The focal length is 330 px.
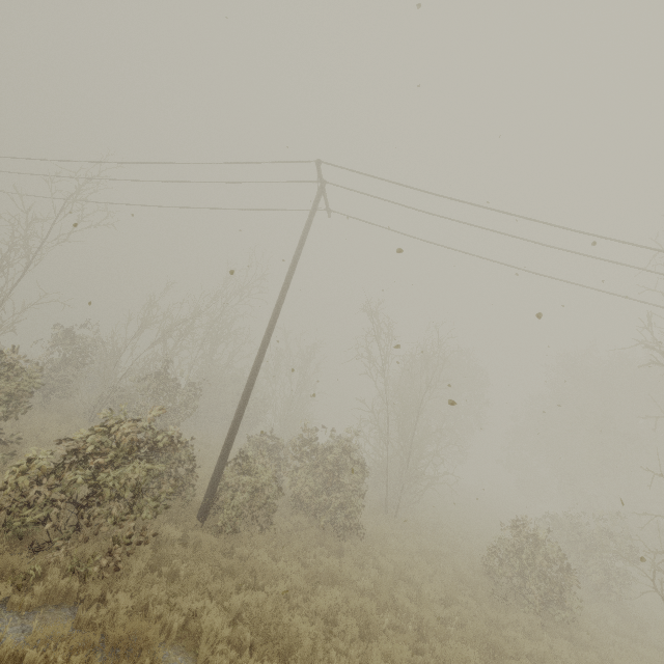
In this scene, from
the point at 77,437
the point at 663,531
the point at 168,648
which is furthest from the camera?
the point at 663,531

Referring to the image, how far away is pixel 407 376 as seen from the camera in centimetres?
2234

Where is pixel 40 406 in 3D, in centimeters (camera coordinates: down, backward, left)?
(388, -1734, 1520)

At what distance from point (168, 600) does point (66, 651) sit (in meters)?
2.67

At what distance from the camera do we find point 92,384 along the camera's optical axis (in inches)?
1036

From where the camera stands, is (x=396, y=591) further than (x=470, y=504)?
No

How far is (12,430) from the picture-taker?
1201cm

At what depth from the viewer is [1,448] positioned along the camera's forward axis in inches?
400

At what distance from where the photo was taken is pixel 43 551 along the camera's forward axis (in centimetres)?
680

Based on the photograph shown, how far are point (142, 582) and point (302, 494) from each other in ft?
21.6

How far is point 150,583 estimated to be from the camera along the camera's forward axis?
21.8 feet

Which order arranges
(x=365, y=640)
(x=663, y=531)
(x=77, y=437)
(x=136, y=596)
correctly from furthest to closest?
(x=663, y=531), (x=77, y=437), (x=365, y=640), (x=136, y=596)

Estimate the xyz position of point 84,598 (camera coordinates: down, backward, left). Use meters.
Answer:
(4.79, -5.97, 4.45)

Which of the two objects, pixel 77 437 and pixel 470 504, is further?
pixel 470 504

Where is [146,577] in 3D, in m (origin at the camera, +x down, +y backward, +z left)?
(4.98, -6.74, 3.76)

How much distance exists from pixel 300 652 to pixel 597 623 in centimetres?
1239

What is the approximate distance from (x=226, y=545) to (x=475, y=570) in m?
9.90

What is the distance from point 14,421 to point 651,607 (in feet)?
93.5

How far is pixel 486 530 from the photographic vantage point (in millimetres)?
20406

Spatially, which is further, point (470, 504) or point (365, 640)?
point (470, 504)

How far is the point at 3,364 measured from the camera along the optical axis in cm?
955

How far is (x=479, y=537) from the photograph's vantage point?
18250 mm
